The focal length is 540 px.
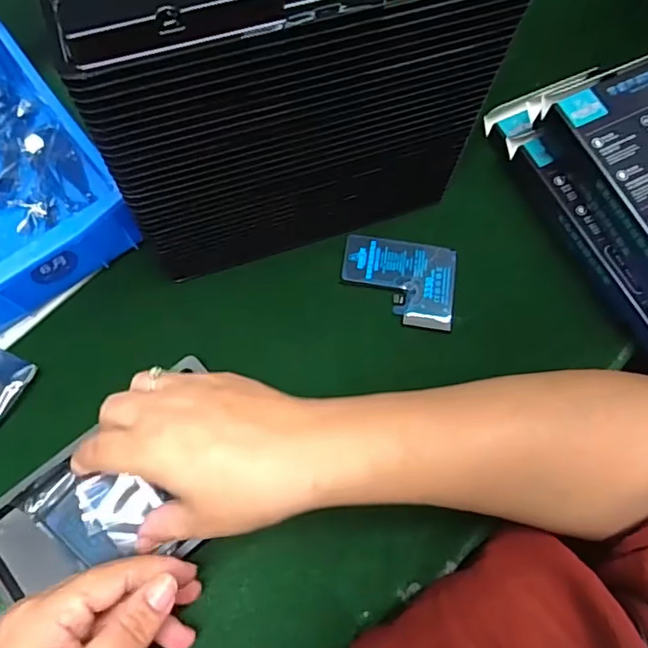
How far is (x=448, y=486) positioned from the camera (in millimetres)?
253

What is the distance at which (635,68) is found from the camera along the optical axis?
1.118 ft

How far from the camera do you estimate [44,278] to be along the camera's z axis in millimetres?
329

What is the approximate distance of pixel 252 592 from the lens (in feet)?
0.987

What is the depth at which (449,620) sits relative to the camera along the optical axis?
0.234 metres

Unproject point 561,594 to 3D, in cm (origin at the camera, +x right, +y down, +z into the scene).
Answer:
(10.2, 11.7, 23.2)

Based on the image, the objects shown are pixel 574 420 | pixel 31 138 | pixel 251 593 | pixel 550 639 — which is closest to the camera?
pixel 550 639

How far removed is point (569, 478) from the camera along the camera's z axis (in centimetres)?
25.7

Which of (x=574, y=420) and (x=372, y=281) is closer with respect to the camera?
(x=574, y=420)

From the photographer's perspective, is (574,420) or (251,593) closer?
(574,420)

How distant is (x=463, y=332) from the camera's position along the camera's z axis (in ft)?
1.174

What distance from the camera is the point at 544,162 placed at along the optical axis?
1.181ft

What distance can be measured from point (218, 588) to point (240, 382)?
0.402 ft

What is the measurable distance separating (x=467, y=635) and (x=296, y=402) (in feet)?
0.408

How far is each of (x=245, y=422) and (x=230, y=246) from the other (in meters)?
0.142

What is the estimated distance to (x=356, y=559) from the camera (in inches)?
12.10

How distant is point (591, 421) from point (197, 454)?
0.610 feet

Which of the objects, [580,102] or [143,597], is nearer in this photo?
[143,597]

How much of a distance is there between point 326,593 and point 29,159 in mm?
351

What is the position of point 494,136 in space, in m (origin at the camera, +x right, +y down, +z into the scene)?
(0.124, -0.137, 0.398)

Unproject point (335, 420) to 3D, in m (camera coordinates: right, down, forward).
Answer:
(0.005, 0.046, 0.252)

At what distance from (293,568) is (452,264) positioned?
0.715 feet

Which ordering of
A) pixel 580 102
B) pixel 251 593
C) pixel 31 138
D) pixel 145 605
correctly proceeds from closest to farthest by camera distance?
pixel 145 605 → pixel 251 593 → pixel 580 102 → pixel 31 138
